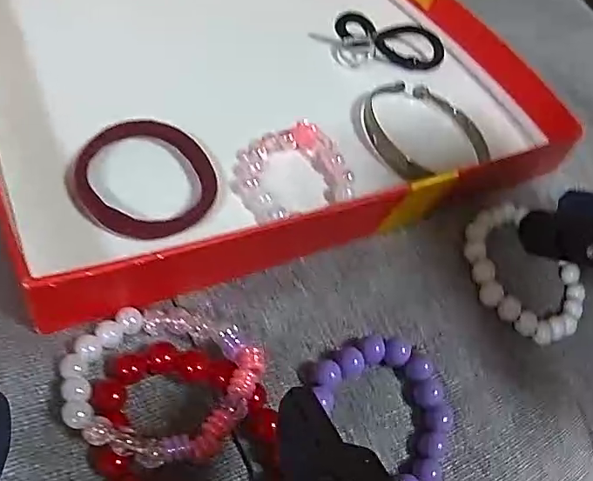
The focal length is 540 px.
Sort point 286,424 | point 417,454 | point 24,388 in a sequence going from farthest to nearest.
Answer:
1. point 417,454
2. point 24,388
3. point 286,424

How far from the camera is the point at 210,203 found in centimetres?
17.9

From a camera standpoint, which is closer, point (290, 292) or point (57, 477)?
point (57, 477)

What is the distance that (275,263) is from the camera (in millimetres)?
174

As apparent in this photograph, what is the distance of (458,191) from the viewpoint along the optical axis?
204mm

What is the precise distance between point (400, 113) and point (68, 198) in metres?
0.152

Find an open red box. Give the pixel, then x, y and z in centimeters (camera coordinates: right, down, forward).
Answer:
(478,37), at (11.3, -11.5, 28.6)

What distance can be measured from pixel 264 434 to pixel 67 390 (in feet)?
0.185

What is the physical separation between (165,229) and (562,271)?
0.172 m

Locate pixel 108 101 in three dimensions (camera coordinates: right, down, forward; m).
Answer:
(-0.072, -0.056, 0.198)

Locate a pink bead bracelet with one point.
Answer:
(292,171)

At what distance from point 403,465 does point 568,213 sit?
124 millimetres

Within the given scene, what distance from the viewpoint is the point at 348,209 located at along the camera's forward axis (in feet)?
0.544

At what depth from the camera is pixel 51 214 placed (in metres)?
0.160

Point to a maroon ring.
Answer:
(144, 177)

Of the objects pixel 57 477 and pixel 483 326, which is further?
pixel 483 326

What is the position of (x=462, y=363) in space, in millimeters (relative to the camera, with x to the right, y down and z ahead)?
(61, 41, 180)

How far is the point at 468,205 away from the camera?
0.226 meters

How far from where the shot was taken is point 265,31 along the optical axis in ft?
0.837

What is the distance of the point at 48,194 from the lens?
16.4 centimetres
